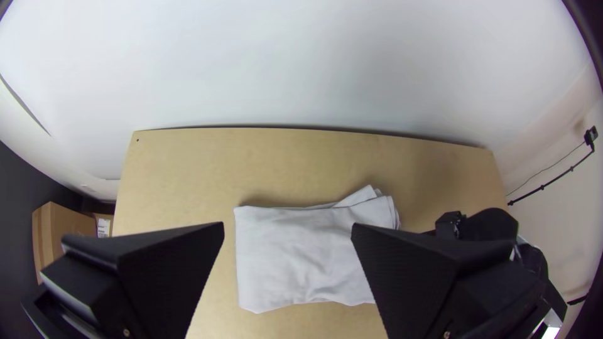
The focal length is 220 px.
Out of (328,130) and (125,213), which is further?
(328,130)

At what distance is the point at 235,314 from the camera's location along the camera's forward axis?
323 millimetres

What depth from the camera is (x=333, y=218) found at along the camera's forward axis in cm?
41.2

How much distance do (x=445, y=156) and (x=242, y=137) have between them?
0.566m

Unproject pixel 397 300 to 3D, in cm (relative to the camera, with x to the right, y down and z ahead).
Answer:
(4.0, 4.7, 6.2)

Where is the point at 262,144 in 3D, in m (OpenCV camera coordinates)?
(-0.053, -0.060, 0.461)

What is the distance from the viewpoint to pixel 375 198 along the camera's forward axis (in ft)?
1.362

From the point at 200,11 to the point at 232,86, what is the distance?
167 millimetres

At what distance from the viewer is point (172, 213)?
1.252 feet

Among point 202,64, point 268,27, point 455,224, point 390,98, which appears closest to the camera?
point 455,224

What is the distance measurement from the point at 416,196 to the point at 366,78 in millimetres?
298

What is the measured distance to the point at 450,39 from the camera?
253 millimetres

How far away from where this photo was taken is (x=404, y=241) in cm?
6.3

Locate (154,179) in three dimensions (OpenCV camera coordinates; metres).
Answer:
(-0.285, 0.016, 0.402)

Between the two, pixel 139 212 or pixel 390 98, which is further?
pixel 390 98

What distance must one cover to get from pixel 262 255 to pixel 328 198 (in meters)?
0.172

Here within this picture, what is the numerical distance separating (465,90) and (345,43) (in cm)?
35.7

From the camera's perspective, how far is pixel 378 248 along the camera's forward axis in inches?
3.14

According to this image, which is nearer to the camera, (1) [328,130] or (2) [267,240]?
(2) [267,240]

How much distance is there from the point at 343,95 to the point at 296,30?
0.183 meters

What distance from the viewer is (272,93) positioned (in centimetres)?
40.1

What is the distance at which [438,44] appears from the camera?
0.888 feet

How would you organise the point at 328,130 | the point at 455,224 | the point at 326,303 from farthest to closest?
the point at 328,130, the point at 326,303, the point at 455,224
